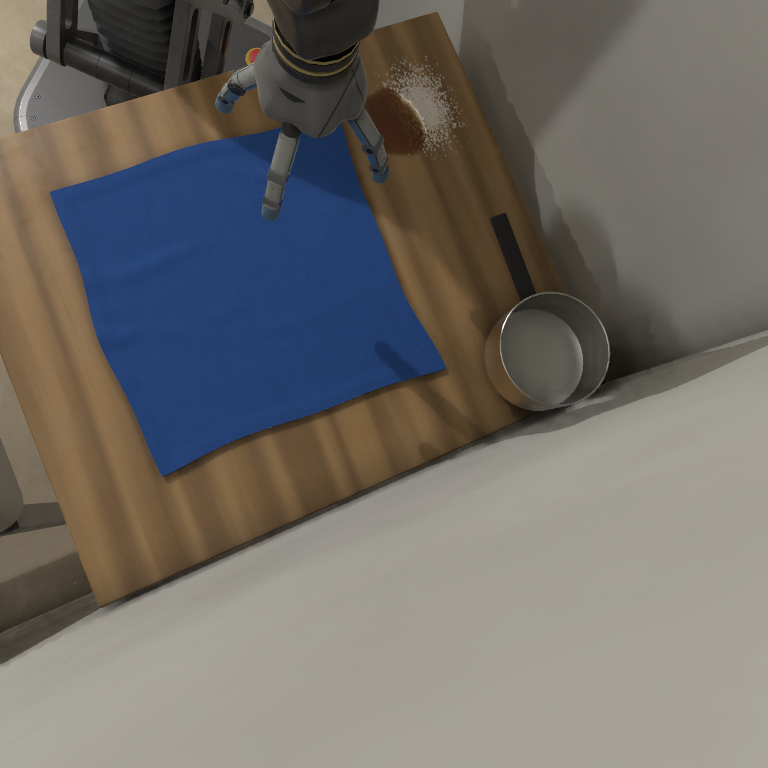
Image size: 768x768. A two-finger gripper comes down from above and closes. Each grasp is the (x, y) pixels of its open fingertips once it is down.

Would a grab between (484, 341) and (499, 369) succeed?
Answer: No

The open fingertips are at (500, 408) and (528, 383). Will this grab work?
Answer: Yes

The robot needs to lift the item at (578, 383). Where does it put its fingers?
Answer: [[479, 348], [504, 349]]

